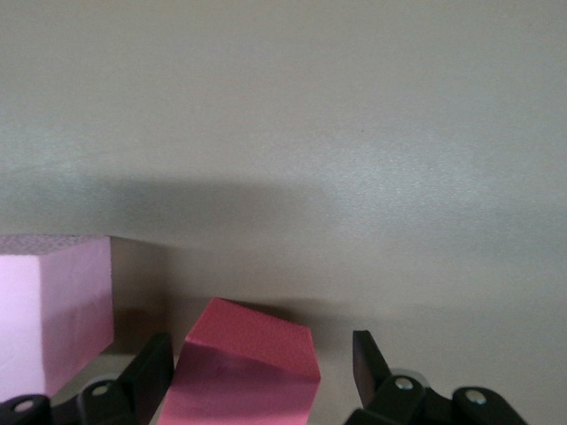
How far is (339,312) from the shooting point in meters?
0.202

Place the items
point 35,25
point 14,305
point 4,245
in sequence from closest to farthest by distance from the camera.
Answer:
point 14,305, point 4,245, point 35,25

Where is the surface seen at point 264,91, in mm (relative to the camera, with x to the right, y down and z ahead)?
(-12, -70, 195)

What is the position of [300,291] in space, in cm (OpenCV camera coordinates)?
(0.9, 4.6, 20.1)

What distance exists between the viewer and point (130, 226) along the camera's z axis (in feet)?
0.651

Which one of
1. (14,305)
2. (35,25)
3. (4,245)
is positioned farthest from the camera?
(35,25)

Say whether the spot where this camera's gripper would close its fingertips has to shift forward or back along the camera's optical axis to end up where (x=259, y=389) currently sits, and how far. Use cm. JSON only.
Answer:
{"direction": "back", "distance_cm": 2.3}

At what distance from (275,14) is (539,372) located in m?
0.263

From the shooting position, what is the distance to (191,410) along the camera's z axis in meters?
0.141

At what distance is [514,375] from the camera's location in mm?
205

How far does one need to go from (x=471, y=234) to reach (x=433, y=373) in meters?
0.087

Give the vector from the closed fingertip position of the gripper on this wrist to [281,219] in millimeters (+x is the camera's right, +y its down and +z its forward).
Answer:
(8, -57, 35)

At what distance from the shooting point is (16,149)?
0.195m

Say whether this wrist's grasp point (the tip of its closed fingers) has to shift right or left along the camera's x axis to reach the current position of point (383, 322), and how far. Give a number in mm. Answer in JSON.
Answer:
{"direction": "right", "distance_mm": 69}

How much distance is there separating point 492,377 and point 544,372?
32 mm

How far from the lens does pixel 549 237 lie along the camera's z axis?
0.201m

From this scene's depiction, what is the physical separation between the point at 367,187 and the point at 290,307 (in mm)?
84

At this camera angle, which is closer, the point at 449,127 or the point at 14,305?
the point at 14,305

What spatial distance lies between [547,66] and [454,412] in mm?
201

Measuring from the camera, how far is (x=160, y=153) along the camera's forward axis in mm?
196

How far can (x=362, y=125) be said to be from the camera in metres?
0.197

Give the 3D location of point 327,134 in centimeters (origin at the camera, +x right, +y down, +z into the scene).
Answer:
(2.4, -4.6, 19.7)

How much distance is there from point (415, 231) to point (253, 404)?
5.00 inches

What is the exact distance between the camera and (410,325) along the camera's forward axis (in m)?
0.203

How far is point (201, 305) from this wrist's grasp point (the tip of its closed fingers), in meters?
0.054

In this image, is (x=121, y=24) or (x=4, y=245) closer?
(x=4, y=245)
